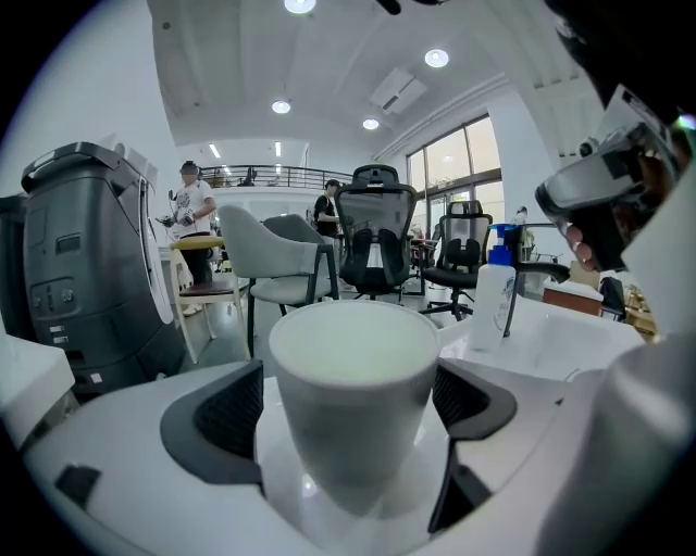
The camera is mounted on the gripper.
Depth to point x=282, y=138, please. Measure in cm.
436.0 centimetres
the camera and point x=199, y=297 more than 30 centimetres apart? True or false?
True
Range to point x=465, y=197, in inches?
139.4 inches
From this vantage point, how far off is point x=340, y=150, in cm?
499.2 centimetres
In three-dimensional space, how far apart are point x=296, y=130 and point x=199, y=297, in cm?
637.0 centimetres
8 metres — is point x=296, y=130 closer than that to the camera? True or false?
True
